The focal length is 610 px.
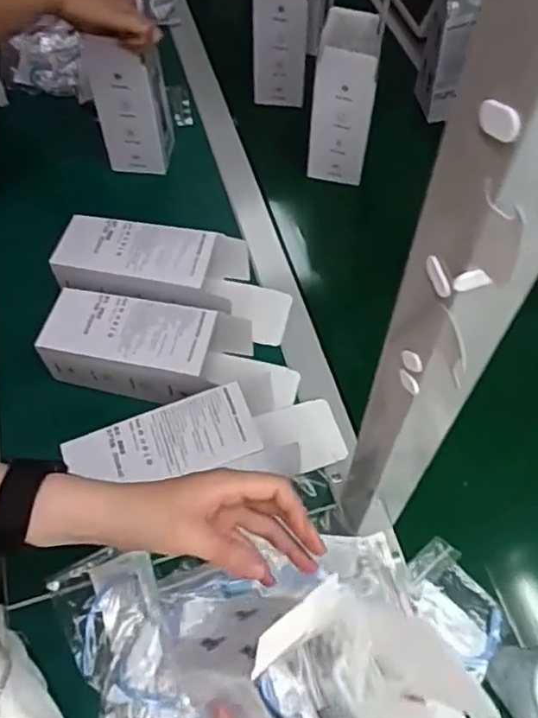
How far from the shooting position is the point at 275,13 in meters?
0.754

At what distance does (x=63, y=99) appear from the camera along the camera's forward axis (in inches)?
34.42

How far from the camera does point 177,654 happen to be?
0.507 m

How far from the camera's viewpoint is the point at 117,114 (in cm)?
73.3

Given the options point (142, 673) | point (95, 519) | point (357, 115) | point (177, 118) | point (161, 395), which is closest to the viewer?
point (95, 519)

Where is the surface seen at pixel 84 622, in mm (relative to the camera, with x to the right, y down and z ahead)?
(-152, 217, 531)

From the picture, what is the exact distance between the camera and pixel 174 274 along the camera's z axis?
0.636 m

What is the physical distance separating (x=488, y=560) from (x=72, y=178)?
823mm

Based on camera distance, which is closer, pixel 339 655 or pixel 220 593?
pixel 339 655

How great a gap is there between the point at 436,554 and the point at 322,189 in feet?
1.678

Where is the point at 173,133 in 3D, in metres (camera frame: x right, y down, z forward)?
(-0.131, -0.311, 0.837)

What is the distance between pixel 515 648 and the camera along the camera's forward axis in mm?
505

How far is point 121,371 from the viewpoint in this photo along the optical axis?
1.963ft

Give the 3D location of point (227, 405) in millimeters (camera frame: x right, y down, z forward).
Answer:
(-37, 41, 558)

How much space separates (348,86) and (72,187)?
0.411 metres

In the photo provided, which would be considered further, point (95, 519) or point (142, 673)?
point (142, 673)

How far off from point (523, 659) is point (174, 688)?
0.913 ft

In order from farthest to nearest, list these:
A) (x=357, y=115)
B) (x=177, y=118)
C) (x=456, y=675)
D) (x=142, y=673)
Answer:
(x=177, y=118) > (x=357, y=115) > (x=142, y=673) > (x=456, y=675)

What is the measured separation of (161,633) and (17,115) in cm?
71.3

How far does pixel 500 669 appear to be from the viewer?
0.501 m

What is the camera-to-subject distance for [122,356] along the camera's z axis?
23.17 inches

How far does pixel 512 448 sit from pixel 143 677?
596 mm

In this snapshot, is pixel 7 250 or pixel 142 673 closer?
pixel 142 673
